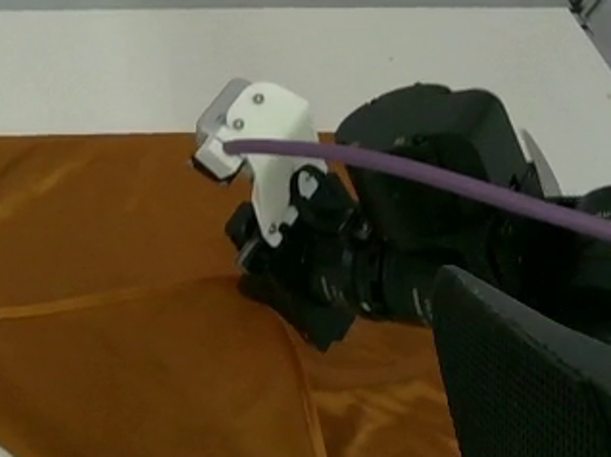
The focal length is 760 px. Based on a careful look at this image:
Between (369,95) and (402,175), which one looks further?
(369,95)

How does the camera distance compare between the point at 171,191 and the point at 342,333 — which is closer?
the point at 342,333

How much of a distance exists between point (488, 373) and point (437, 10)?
818 millimetres

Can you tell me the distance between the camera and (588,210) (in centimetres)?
33.2

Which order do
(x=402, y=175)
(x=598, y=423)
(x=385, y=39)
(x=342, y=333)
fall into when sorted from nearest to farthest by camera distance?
(x=598, y=423) → (x=402, y=175) → (x=342, y=333) → (x=385, y=39)

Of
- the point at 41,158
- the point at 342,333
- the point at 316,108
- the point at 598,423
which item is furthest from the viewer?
the point at 316,108

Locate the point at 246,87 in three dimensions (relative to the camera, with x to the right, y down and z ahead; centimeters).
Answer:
(-3.0, -7.3, 38.5)

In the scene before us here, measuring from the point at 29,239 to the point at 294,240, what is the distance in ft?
0.83

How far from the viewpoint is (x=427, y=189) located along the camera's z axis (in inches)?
12.62

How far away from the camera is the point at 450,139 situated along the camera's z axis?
0.996 feet

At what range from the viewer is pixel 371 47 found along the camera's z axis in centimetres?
81.1

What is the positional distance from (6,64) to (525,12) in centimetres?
62.2

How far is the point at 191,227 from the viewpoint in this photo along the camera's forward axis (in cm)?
61.2

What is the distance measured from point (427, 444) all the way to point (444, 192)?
0.32 m

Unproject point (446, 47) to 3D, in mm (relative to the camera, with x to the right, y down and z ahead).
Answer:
(155, -202, 852)

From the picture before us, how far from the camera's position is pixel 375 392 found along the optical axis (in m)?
0.59

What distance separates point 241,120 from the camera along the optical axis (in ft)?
1.22

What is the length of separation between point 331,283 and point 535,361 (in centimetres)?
29.2

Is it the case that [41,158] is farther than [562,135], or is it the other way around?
[562,135]

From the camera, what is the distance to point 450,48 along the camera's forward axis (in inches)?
33.54

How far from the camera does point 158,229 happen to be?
601 mm

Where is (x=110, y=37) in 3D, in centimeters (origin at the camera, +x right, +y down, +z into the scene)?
(-18.6, -18.3, 69.7)

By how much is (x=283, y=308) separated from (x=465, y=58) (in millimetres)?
516
